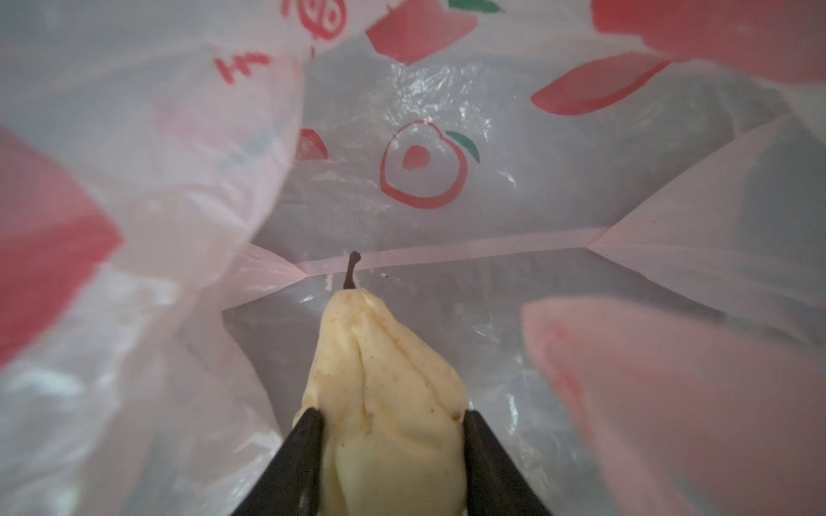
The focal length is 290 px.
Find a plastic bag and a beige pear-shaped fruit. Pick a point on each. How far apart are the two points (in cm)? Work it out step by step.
Plastic bag: pixel (569, 127), depth ≈ 16.5 cm
Beige pear-shaped fruit: pixel (388, 393), depth ≈ 8.3 cm
Difference in the image plane ≈ 14.6 cm
Depth difference = 16.5 − 8.3 = 8.2 cm
Total distance = √(difference in the image plane² + depth difference²) = √(14.6² + 8.2²) = 16.7 cm
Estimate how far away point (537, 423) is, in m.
0.158
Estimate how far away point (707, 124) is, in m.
0.159
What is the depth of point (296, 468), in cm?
6.8
